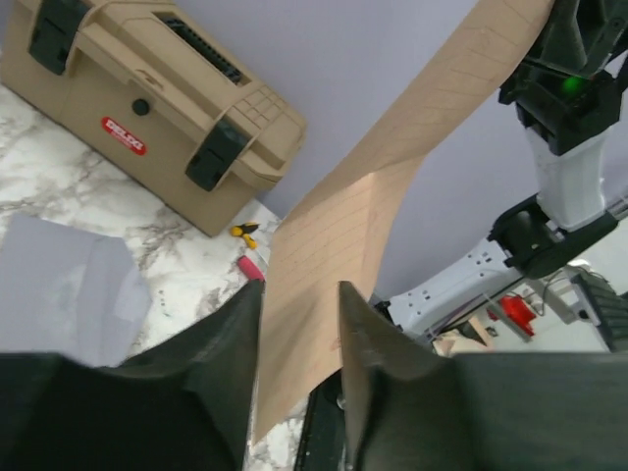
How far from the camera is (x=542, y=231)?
1.664 feet

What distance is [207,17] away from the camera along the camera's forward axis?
0.727 m

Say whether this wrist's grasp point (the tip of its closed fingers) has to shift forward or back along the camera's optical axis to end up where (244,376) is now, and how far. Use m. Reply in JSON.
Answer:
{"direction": "back", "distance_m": 0.038}

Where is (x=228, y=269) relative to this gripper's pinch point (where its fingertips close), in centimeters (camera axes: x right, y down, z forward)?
(-14.7, 3.1, 51.5)

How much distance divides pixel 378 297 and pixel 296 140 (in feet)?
1.498

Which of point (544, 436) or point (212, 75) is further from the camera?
point (212, 75)

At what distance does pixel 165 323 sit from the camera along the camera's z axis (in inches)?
20.32

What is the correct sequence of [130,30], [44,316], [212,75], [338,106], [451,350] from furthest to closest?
[451,350] > [338,106] > [212,75] > [130,30] > [44,316]

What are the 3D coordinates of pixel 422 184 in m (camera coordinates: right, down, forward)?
(0.226, -0.119, 0.827)

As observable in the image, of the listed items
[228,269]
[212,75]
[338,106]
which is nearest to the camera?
[212,75]

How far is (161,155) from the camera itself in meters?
0.602

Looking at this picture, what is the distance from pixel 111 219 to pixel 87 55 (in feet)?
0.738

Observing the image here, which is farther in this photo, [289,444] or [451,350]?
[451,350]

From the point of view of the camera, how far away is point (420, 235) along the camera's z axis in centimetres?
89.1

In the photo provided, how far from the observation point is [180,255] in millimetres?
611

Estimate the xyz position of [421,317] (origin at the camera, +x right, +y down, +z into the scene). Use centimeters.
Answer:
(15.8, 11.7, 58.2)

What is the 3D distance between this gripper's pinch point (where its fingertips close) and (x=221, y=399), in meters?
0.068

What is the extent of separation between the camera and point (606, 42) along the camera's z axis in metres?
0.209

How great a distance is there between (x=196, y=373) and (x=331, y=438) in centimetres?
57.7

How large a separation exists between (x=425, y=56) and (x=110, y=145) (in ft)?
1.868

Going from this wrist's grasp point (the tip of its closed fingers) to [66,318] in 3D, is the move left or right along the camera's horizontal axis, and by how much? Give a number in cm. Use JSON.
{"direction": "left", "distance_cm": 28.0}

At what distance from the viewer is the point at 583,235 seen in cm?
48.3

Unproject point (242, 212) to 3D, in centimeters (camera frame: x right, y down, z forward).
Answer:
(-15.5, -5.8, 80.3)

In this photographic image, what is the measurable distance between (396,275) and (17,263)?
754mm

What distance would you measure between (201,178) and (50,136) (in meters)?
0.248

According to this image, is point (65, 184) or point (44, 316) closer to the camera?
point (44, 316)

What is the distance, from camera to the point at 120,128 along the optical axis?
0.591 meters
